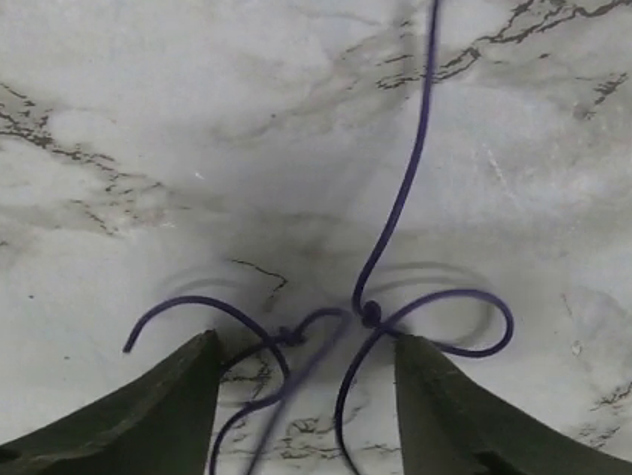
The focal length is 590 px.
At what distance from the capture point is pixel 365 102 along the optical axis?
0.125m

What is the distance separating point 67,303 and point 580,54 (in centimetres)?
13.1

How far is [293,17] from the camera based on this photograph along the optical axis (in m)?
0.118

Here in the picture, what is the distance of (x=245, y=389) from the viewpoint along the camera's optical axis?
157 mm

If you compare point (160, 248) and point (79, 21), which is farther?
point (160, 248)

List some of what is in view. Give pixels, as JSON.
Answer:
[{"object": "separate thin dark wire", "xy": [371, 314]}]

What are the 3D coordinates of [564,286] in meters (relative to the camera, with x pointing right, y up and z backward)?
(0.062, -0.012, -0.143)

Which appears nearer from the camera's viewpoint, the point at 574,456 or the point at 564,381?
the point at 574,456

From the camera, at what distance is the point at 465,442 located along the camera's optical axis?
0.254 feet

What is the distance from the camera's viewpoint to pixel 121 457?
0.078 metres

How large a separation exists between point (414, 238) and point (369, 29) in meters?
0.047

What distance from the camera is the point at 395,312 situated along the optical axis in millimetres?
147

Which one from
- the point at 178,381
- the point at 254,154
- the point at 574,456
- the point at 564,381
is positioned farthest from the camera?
the point at 564,381

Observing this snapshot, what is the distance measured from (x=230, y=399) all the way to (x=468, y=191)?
8.4 centimetres

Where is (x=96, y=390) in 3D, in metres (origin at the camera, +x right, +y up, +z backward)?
(-0.060, -0.042, -0.158)

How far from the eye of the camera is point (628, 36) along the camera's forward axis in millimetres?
118

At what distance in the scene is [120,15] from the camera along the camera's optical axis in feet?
0.390

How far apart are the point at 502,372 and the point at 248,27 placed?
10.7cm
